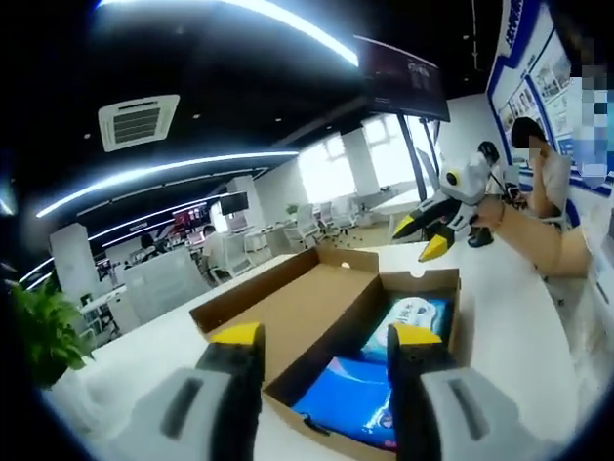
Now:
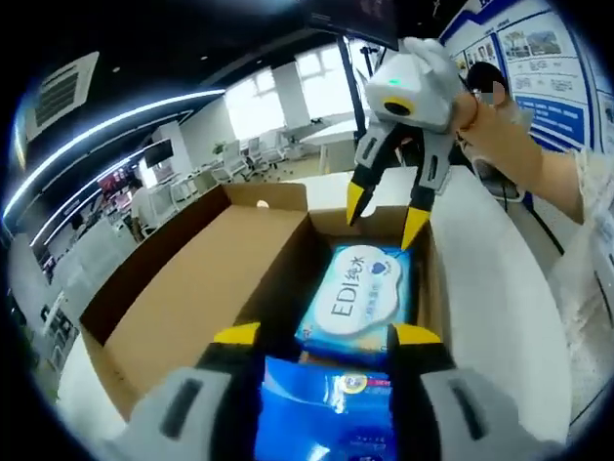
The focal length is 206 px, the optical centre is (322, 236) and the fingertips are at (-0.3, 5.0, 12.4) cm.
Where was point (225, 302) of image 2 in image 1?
[311, 329]
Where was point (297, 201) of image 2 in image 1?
[371, 265]
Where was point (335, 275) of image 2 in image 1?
[393, 315]
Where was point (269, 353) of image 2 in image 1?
[339, 356]
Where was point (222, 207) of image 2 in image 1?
[313, 264]
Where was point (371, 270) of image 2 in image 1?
[417, 311]
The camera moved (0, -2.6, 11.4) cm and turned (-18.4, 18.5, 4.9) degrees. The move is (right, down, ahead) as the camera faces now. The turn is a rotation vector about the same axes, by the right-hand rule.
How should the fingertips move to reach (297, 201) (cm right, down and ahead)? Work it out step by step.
Match in image 1: (371, 265)
Lens distortion: small
Without the rotation = (371, 265) rotated by (18.4, -18.5, -4.9) degrees = (303, 196)
Disparity in x = 303 - 297 = 6 px, too small to triangulate
Depth by eye ≈ 27.5 cm
Right of the camera = (x - centre x) · depth / focal length = (297 - 322) · 27.5 / 206 = -3.3 cm
Down from the camera = (y - centre y) · depth / focal length = (201 - 236) · 27.5 / 206 = -4.7 cm
From the fingertips = (right, down, depth) - fingertips = (-3.3, -4.7, 27.5) - (-0.3, 5.0, 12.4) = (-3.0, -9.7, 15.1) cm
Between the fingers? no
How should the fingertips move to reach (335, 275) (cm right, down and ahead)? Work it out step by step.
Match in image 1: (393, 315)
Lens distortion: too large to triangulate
Depth by eye ≈ 20.7 cm
Right of the camera ≈ 1.3 cm
Down from the camera ≈ 4.1 cm
From the fingertips = (right, down, depth) - fingertips = (1.3, 4.1, 20.7) - (-0.3, 5.0, 12.4) = (1.6, -0.9, 8.3) cm
Between the fingers? no
